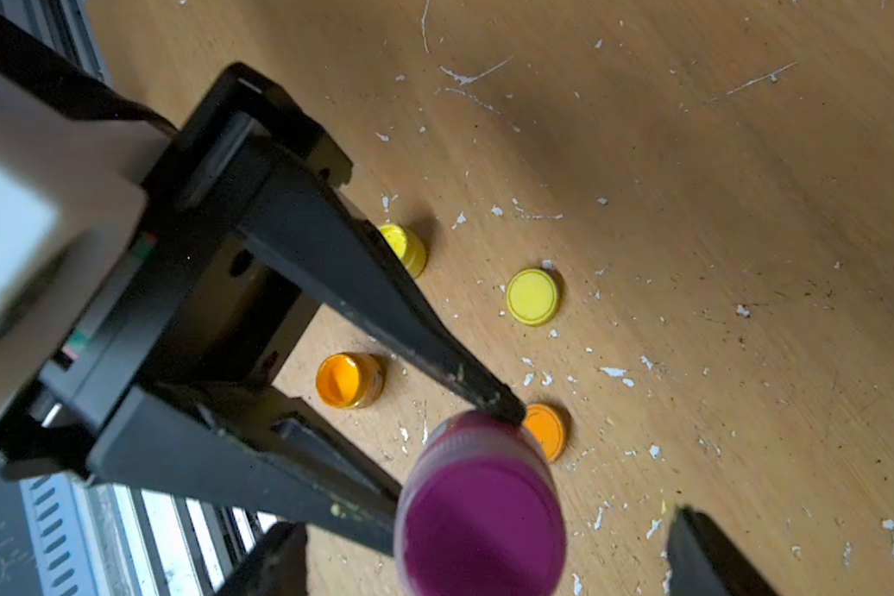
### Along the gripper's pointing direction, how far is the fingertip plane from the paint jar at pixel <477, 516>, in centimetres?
Around 1.3 centimeters.

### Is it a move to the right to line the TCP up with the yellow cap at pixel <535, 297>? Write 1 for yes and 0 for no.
1

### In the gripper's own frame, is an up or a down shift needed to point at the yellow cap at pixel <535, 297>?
Down.

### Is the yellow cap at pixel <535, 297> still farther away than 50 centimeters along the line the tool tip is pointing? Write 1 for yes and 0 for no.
0

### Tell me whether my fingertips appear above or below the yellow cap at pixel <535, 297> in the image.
Below.

